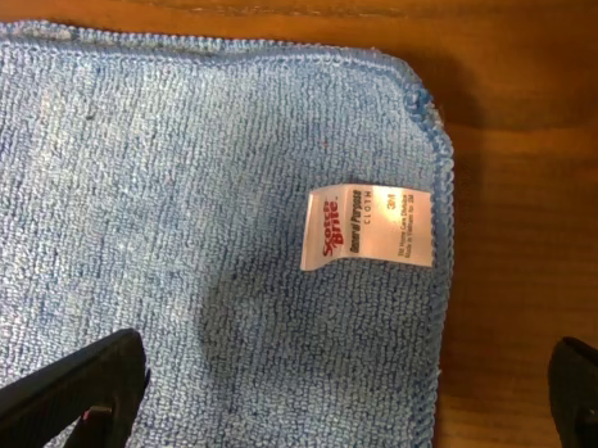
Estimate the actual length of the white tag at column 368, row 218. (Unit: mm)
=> 32 mm
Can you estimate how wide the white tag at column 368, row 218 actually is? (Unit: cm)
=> 1.9 cm
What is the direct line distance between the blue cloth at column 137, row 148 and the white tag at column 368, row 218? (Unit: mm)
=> 71 mm
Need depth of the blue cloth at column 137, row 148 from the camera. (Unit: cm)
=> 12.2 cm
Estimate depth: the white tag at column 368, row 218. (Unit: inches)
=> 4.3 in
